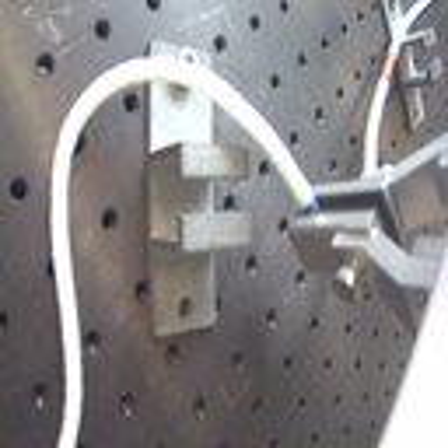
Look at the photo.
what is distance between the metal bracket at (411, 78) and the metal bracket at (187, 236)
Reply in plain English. The metal bracket at (411, 78) and the metal bracket at (187, 236) sit about 22.5 cm from each other.
